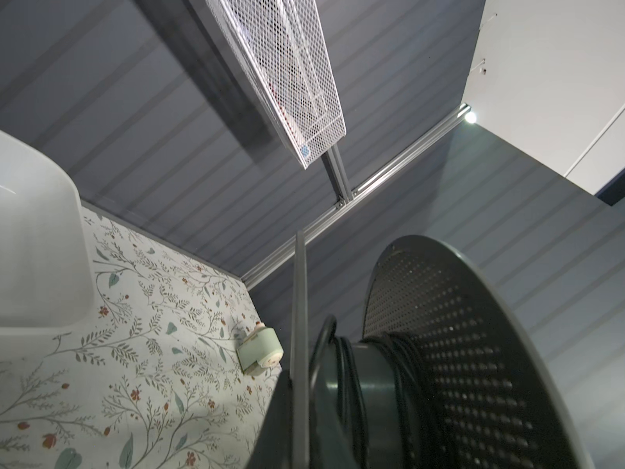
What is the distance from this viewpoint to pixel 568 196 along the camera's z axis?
73.7 cm

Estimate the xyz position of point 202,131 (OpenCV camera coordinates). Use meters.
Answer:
(-0.214, -0.187, 0.499)

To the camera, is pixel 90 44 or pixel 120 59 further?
pixel 120 59

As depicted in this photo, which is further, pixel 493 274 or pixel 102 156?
pixel 493 274

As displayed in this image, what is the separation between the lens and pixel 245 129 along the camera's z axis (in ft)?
1.797

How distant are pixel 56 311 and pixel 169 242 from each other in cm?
36.5

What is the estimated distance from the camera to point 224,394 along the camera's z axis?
46.4cm

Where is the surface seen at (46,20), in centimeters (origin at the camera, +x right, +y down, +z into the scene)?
(-32.4, -24.3, 30.4)

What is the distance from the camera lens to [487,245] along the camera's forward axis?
2.473 feet

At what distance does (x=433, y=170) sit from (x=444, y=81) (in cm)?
24.0

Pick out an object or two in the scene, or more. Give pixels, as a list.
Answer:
- cord [348,366]

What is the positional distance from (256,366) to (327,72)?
21.12 inches

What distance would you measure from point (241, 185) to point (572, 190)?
0.874 meters

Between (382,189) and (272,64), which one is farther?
(382,189)

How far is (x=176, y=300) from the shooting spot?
500 millimetres

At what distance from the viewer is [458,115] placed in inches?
35.83

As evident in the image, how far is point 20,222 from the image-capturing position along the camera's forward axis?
306 mm

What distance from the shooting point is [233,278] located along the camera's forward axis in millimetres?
824
